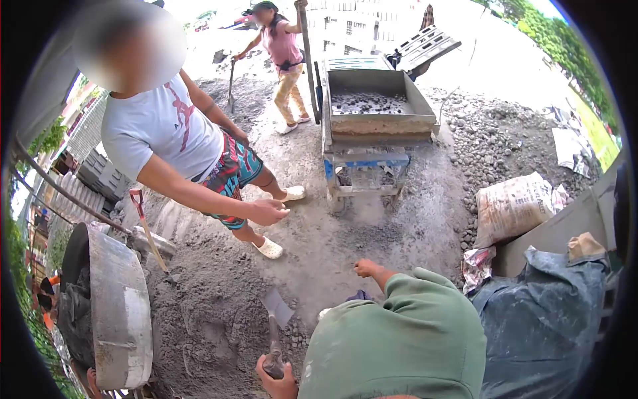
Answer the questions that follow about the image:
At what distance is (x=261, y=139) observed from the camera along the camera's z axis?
209.1 cm

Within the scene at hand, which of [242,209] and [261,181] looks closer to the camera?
[242,209]

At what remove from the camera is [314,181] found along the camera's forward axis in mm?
1751

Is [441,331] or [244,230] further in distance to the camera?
[244,230]

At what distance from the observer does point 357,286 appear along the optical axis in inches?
53.39

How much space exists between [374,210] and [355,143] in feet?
2.677

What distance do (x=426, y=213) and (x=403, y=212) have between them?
194 millimetres

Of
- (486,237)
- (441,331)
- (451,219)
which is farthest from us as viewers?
(451,219)

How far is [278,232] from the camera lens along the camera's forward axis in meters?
1.569

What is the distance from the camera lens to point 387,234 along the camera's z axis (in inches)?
57.43

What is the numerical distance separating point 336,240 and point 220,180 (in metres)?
0.976

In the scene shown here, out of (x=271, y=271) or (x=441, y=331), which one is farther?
(x=271, y=271)

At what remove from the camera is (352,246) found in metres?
1.449

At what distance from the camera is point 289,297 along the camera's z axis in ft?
4.420

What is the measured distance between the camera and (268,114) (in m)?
2.300

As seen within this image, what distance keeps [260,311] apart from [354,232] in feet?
2.903

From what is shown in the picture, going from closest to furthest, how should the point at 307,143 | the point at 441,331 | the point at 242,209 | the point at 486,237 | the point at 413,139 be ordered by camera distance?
the point at 441,331, the point at 242,209, the point at 413,139, the point at 486,237, the point at 307,143

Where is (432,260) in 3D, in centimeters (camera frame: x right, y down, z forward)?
(85.1, 36.9, 132.2)

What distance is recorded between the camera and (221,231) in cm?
167.2

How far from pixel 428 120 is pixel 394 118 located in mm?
158

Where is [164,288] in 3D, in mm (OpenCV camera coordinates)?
(-1129, 570, 1109)

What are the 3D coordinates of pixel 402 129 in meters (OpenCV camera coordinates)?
(0.351, -0.341, 0.752)

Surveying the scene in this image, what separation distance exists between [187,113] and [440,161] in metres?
1.945
